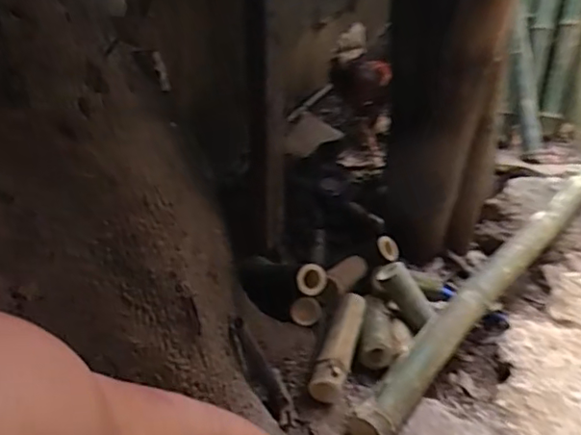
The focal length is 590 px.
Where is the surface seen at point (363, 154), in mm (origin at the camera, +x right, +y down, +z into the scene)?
(294, -255, 2371)

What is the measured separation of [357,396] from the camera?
1104 millimetres

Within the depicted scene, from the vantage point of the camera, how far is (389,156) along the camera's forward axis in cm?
231.8

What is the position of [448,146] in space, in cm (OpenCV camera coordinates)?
(38.6, -17.3, 142.9)

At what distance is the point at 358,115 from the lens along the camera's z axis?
96.87 inches

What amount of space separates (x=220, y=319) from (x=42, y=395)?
64.0cm

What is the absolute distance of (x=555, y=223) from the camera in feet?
4.852

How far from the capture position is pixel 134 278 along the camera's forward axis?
64.5 centimetres

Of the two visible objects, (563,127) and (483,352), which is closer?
(483,352)

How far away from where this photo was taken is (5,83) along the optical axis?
473 mm

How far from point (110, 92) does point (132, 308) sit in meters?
0.240

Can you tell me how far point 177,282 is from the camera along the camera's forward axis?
70.3 centimetres

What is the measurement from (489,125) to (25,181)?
3.891 feet

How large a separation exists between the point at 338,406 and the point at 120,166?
26.40 inches

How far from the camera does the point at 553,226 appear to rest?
1.459 m

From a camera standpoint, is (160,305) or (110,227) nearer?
(110,227)

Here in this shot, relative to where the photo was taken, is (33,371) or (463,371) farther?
(463,371)

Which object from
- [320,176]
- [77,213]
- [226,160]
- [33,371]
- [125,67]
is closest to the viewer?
[33,371]

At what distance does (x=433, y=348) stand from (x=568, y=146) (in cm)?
133.1

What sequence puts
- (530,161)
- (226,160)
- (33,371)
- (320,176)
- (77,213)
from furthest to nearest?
1. (530,161)
2. (226,160)
3. (320,176)
4. (77,213)
5. (33,371)

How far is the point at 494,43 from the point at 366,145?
1.148m

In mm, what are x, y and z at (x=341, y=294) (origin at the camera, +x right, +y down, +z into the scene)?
(111, 165, 1262)

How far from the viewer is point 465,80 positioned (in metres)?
1.280
